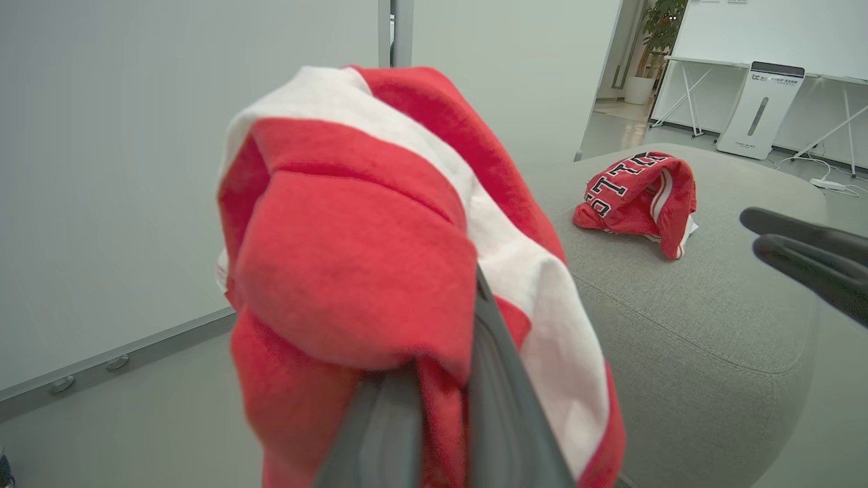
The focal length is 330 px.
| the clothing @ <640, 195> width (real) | 0.130 m |
